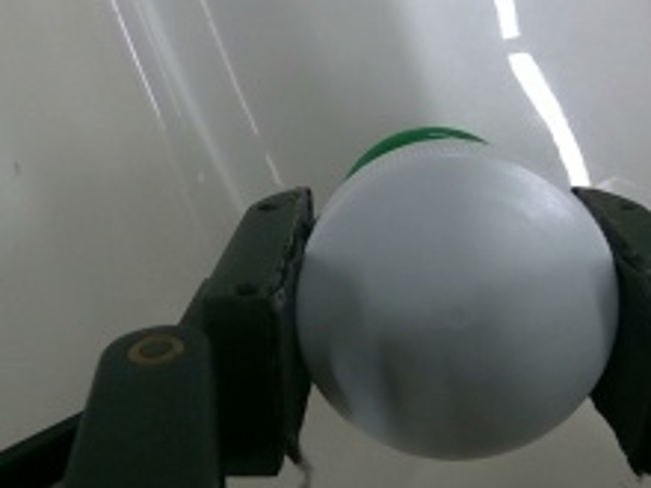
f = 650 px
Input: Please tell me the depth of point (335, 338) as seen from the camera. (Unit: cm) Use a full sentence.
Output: Looking through the camera, point (335, 338) is about 8.3 cm away.
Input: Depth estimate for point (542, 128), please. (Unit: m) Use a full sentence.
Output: The distance between the lens and point (542, 128) is 0.163 m.
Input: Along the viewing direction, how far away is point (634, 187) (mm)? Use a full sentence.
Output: Along the camera's viewing axis, point (634, 187) is 164 mm out.
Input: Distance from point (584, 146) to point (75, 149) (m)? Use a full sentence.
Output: A straight line from point (75, 149) to point (584, 146) would be 0.135 m long.
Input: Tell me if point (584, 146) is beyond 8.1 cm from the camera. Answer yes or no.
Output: yes
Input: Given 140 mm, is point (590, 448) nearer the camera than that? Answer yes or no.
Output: no
